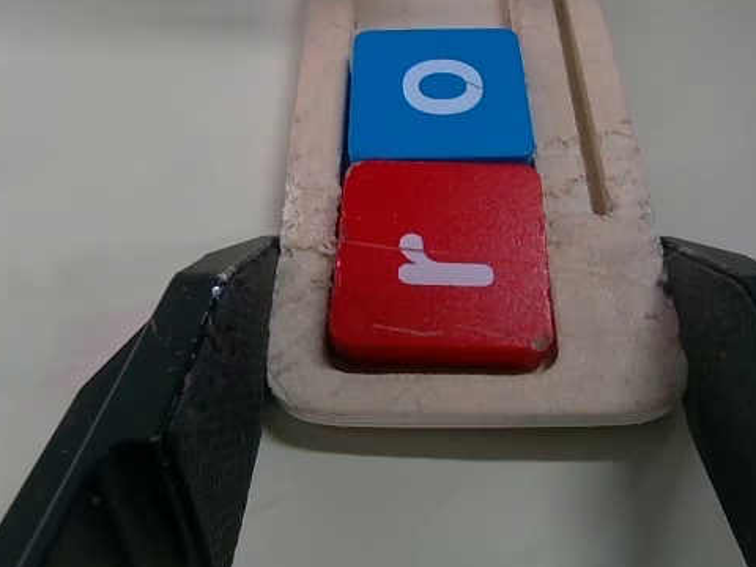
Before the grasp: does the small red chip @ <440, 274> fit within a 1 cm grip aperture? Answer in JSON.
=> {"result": false}
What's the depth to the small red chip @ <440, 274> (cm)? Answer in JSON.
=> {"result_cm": 8.9}
